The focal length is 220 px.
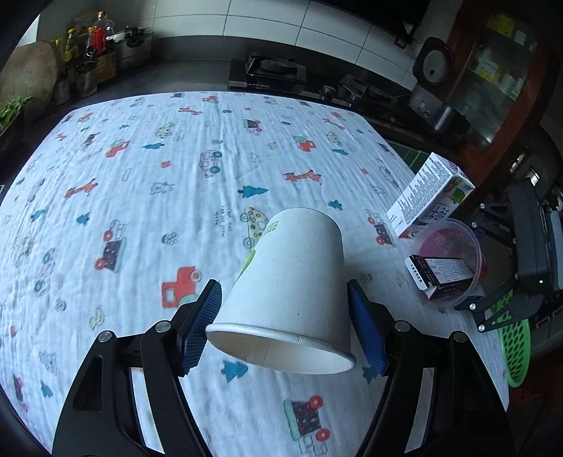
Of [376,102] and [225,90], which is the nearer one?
[225,90]

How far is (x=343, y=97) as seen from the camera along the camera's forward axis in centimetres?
66.0

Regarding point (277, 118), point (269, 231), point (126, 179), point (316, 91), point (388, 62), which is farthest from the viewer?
point (388, 62)

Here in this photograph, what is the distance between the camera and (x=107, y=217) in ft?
0.538

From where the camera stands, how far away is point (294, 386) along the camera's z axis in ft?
0.407

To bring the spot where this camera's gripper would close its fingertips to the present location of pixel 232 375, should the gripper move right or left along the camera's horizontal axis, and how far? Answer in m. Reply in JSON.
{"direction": "left", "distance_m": 0.035}

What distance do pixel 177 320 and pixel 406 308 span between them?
8.12 inches

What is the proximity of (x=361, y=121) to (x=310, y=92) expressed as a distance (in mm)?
210

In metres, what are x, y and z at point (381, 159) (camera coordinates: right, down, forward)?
(0.189, -0.130, 0.372)

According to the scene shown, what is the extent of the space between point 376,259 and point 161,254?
209 millimetres

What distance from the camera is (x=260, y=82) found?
21.14 inches

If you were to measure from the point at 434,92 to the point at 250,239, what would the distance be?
123.6cm

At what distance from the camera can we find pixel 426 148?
676 millimetres

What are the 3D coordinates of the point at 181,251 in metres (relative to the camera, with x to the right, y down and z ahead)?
(-0.086, 0.021, 0.168)

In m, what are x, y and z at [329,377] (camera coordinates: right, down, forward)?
(0.035, 0.113, 0.133)

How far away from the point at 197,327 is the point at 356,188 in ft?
0.871

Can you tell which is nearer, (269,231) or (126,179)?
(269,231)

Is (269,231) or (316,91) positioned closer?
(269,231)

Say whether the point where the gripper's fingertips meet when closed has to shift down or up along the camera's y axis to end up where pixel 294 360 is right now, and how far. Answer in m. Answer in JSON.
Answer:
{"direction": "down", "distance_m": 0.048}

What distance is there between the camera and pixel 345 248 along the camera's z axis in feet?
0.699

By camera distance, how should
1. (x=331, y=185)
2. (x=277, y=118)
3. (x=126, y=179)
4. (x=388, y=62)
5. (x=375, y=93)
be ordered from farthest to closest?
(x=388, y=62) > (x=375, y=93) > (x=277, y=118) > (x=331, y=185) > (x=126, y=179)

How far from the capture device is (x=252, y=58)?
56.6cm

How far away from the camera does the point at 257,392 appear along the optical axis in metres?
0.116

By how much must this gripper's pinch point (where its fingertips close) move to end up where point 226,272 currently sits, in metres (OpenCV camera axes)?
(-0.046, 0.002, 0.037)

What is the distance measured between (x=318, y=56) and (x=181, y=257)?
3.452 ft

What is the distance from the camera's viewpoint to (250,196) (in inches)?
8.84

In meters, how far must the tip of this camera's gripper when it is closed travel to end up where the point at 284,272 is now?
0.041
